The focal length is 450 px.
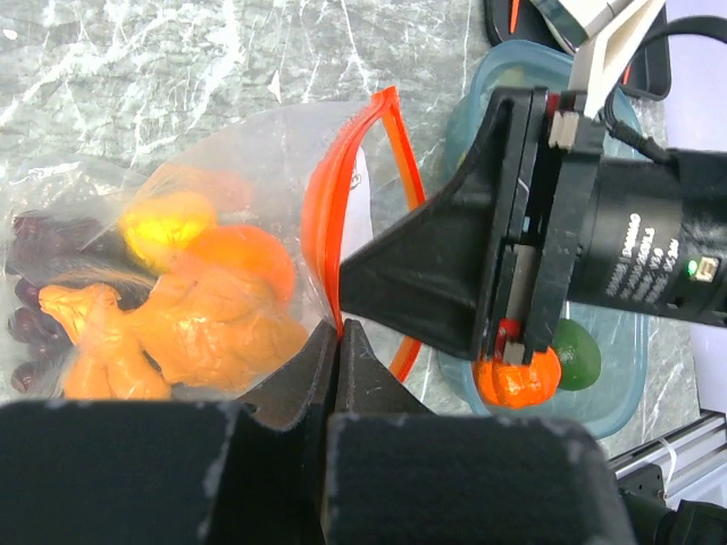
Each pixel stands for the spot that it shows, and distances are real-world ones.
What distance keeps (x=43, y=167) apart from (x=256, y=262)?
17.5 cm

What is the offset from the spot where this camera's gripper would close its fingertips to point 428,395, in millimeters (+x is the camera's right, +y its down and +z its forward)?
(69, 96, 272)

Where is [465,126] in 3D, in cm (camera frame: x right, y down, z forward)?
(9.8, -14.2, 42.3)

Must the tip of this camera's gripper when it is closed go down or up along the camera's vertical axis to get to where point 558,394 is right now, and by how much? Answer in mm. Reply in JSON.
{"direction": "down", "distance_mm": 108}

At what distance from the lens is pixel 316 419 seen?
0.232 ft

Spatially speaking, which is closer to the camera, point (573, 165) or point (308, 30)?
point (573, 165)

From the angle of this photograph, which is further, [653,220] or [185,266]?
[185,266]

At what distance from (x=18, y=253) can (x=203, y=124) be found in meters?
0.153

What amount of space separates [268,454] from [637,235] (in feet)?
0.470

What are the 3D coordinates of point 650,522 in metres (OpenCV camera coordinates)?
(0.305, 0.262, 0.466)

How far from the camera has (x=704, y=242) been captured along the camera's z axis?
0.455 feet

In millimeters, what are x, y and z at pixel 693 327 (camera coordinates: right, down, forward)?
(522, 82, 692)

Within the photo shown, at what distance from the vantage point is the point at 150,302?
0.215m

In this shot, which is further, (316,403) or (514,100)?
(514,100)

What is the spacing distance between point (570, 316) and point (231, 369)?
43.6 centimetres

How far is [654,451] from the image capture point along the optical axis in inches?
22.88

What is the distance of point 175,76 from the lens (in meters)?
0.333

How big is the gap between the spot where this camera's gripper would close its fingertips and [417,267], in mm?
46

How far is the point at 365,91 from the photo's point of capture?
1.347 ft

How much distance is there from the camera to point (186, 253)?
0.247 metres

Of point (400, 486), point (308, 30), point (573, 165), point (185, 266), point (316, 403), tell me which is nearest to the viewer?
point (400, 486)

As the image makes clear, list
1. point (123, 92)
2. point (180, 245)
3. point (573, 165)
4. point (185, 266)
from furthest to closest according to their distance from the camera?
point (123, 92) > point (180, 245) > point (185, 266) > point (573, 165)

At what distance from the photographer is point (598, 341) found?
540 mm

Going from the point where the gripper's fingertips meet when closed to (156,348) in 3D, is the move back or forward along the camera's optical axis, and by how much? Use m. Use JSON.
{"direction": "forward", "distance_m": 0.062}

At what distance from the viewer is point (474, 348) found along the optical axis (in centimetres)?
16.9

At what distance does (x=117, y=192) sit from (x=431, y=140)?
285 mm

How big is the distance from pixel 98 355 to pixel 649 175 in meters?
0.242
